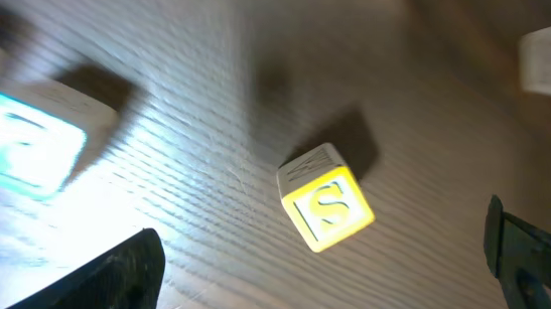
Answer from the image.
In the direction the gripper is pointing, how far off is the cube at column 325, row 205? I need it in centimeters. That'd be 3.4 cm.
